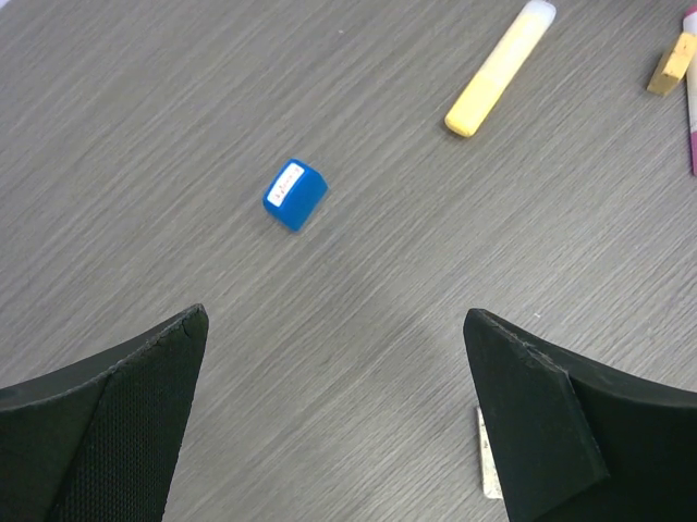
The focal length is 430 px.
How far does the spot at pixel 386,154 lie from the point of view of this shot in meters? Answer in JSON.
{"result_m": 0.321}

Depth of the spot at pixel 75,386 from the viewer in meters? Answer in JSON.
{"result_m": 0.081}

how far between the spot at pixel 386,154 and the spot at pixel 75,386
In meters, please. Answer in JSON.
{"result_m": 0.274}

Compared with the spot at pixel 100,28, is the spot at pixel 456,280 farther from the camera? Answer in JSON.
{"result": false}

